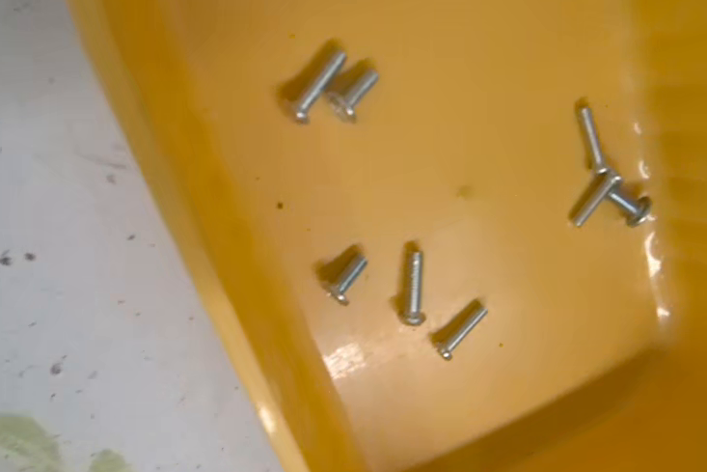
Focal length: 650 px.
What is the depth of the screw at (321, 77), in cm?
18.2
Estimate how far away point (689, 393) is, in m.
0.251
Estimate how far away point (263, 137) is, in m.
0.194
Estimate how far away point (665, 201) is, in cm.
23.5
